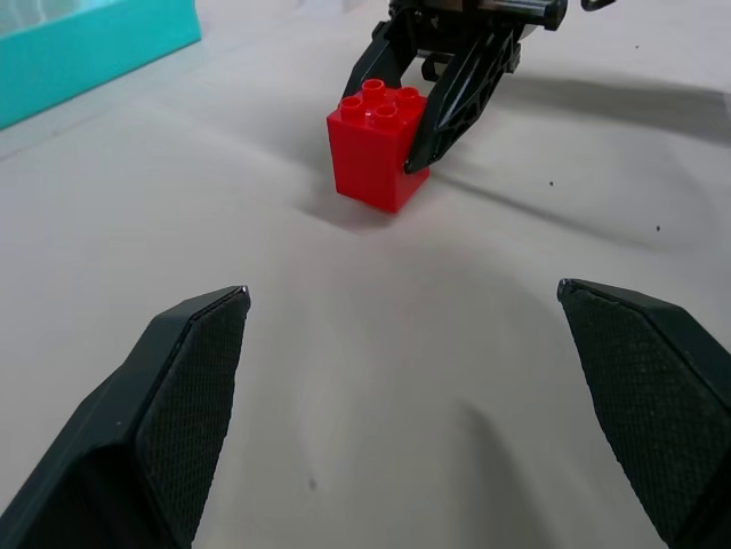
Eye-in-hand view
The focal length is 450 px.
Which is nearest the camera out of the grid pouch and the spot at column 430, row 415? no grid pouch in view
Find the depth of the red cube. 17.2 centimeters
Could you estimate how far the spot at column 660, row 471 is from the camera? 6.8 centimeters
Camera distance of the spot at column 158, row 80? 32.4 centimeters
